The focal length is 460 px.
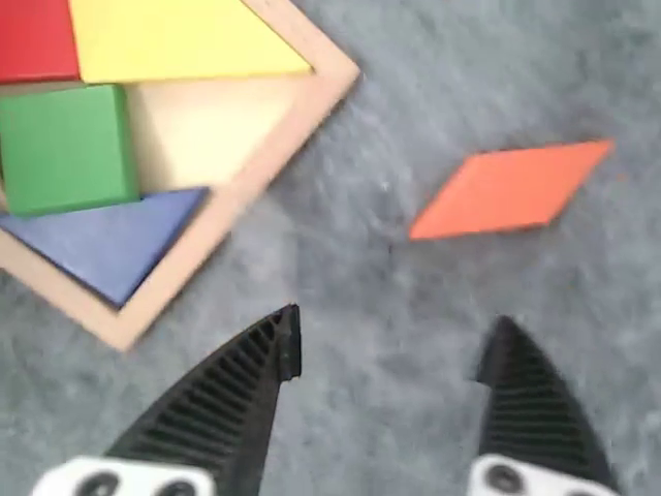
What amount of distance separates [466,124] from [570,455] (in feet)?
0.364

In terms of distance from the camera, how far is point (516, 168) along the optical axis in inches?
6.11

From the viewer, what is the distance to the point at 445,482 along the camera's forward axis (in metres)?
0.182

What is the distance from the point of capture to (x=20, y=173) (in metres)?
0.143

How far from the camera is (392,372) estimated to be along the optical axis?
0.568 feet

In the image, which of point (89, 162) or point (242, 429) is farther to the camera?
point (89, 162)

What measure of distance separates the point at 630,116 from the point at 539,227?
0.050 m

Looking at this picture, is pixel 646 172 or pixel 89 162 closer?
pixel 89 162

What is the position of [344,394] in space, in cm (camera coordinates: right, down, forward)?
(0.2, 5.4, 17.3)

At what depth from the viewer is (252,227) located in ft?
0.530

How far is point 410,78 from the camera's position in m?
0.156

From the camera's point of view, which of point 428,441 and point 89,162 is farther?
point 428,441

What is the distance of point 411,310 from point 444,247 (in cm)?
2.6

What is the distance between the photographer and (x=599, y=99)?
16.2cm

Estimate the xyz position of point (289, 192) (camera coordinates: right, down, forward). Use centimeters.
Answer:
(-1.7, -1.9, 16.0)

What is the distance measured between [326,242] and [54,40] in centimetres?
10.3

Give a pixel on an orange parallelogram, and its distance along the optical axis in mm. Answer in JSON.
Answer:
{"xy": [512, 187], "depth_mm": 156}

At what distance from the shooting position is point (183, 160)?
6.04 inches
